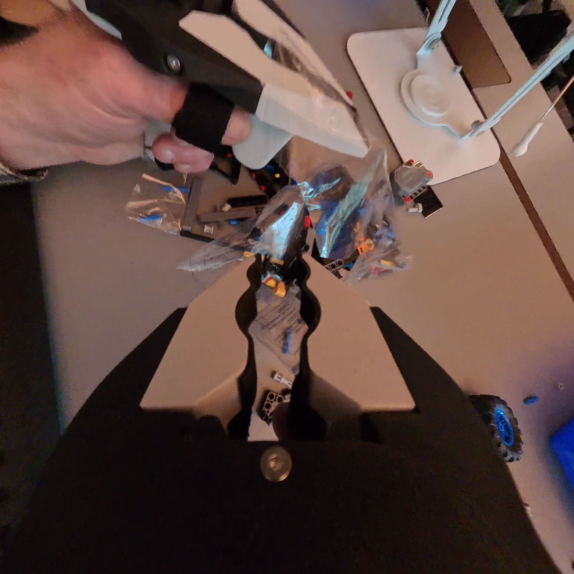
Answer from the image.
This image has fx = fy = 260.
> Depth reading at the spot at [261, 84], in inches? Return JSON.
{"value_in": 4.5}
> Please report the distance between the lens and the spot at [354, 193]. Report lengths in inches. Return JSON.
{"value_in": 6.8}
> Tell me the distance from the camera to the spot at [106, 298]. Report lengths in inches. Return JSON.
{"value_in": 8.3}
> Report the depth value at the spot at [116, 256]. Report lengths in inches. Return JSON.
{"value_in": 8.6}
